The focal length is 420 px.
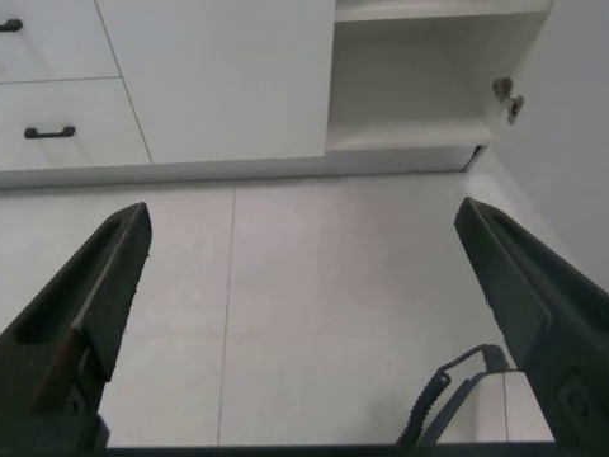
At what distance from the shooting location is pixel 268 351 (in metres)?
0.743

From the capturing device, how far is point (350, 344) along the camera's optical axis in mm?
756

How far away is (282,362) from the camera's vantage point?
0.730 m

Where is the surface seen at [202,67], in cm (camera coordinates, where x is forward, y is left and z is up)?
(73.9, 18.6, 29.2)

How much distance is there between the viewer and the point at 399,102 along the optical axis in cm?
101.4

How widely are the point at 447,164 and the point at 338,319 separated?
50.3 cm

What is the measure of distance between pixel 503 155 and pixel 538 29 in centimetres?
24.3

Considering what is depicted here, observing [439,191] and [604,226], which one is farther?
[439,191]

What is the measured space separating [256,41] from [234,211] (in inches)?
15.15

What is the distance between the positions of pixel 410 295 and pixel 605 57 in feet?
1.621

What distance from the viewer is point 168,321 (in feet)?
2.534

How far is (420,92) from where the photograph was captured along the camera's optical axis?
1040 millimetres

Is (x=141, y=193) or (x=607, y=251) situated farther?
(x=141, y=193)

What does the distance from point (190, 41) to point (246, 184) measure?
1.258 ft

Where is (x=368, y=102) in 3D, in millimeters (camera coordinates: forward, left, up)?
(1011, -153, 305)

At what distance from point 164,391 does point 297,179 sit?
1.870ft

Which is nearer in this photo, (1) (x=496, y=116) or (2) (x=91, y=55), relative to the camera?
(2) (x=91, y=55)

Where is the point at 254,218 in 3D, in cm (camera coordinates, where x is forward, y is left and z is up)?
(94.5, 11.7, 2.2)

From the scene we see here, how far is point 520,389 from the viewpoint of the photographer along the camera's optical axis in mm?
696

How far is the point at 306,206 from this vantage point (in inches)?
38.28

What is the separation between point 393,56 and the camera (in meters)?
1.138
